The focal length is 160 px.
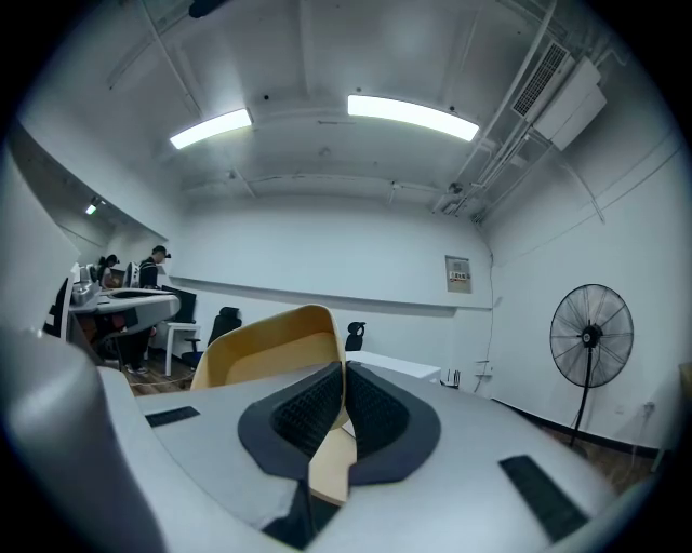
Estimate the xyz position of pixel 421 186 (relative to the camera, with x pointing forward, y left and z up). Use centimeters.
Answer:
(204.6, -107.2, 131.8)

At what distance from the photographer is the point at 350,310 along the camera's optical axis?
7.275ft

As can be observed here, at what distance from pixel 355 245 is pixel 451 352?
7.073ft

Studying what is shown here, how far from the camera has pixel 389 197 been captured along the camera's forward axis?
2.333 meters

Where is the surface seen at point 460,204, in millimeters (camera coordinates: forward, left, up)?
(2280, -1904, 1231)

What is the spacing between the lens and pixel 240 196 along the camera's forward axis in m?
2.572

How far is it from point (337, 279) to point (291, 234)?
1.012 metres

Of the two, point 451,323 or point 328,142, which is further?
point 451,323

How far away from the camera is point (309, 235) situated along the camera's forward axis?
238.8 cm

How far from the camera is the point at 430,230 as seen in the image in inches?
96.03

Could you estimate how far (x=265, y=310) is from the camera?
2187 mm

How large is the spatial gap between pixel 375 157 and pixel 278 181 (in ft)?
5.161

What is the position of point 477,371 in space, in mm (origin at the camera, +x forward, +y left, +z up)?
(1917, -2025, -1445)

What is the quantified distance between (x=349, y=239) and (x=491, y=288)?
2.491 metres

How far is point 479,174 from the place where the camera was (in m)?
1.776

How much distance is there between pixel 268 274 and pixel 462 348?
3073 millimetres

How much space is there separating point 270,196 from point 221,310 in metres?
2.108

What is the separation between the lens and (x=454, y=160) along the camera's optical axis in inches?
69.94

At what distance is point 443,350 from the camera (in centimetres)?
207.4

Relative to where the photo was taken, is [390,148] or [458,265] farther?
[458,265]
